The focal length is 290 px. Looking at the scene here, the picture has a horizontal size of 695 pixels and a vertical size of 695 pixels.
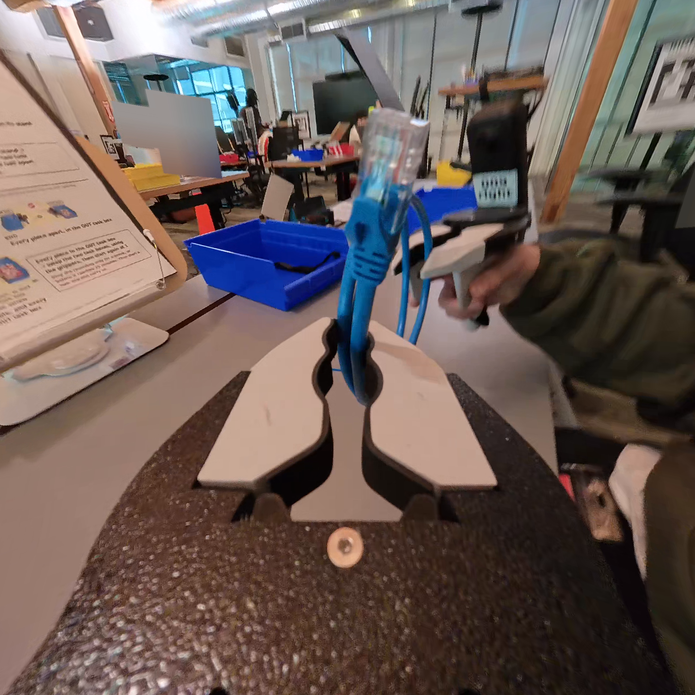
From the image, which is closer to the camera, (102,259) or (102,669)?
(102,669)

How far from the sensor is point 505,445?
0.071 meters

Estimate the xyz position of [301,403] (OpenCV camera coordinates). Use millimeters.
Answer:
(-13, 16, 82)

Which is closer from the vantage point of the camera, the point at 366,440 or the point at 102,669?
the point at 102,669

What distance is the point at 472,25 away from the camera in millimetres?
4980

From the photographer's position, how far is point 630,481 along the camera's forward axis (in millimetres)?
280

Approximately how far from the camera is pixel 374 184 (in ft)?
0.264

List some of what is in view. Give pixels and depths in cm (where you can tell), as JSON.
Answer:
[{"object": "blue bin", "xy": [240, 263], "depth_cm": 54.0}, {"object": "grey table", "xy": [226, 357], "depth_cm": 45.0}, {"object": "stand", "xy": [75, 225], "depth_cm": 37.5}, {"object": "blue network cable", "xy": [366, 255]}]

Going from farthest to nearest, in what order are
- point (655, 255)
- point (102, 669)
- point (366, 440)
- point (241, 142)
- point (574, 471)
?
point (241, 142)
point (655, 255)
point (574, 471)
point (366, 440)
point (102, 669)

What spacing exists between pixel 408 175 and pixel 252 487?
0.086 metres

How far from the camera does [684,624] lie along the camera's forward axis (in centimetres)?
18.3

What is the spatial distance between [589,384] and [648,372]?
56mm

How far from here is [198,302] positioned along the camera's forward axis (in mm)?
613

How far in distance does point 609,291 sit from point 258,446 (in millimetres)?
386

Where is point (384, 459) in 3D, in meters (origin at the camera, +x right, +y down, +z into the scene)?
(0.009, 0.026, 0.068)

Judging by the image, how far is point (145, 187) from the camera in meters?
1.608

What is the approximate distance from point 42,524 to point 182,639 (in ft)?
1.169

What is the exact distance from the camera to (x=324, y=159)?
3239mm
